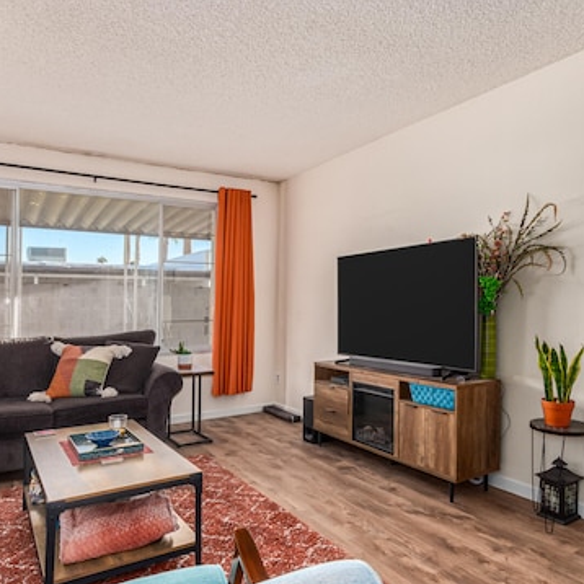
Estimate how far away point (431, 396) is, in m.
3.188
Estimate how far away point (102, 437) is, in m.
2.542
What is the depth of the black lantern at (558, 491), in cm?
276.4
